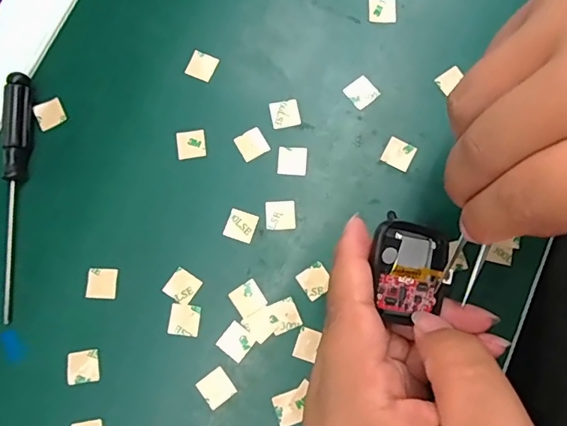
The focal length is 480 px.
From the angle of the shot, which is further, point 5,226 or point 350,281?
point 5,226

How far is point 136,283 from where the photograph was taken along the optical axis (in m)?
0.252

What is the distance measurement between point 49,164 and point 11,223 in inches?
1.46

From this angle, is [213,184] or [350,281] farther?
[213,184]

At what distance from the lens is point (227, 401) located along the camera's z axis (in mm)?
238

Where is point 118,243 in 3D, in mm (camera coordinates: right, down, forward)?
(-88, 16, 256)

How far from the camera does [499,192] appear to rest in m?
0.161

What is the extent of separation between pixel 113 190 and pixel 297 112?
0.359ft

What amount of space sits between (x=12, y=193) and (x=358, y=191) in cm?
18.7

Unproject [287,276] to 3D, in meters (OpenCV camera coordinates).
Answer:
(0.002, 0.033, 0.250)

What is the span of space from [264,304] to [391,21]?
0.176m

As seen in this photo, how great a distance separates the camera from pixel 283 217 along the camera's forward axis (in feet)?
0.839

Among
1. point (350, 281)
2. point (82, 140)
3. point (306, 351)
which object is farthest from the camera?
point (82, 140)

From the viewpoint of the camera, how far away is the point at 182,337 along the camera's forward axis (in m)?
0.245

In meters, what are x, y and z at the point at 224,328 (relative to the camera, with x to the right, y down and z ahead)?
(-0.030, 0.059, 0.246)

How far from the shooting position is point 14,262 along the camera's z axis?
256mm

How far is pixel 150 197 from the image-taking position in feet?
0.852

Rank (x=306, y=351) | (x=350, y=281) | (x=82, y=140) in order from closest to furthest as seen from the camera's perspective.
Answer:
(x=350, y=281), (x=306, y=351), (x=82, y=140)

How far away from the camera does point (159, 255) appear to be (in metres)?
0.254

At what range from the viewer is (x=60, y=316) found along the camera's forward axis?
0.249m

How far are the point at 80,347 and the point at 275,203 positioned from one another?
0.124 m

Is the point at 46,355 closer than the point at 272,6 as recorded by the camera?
Yes

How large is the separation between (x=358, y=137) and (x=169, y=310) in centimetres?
13.7
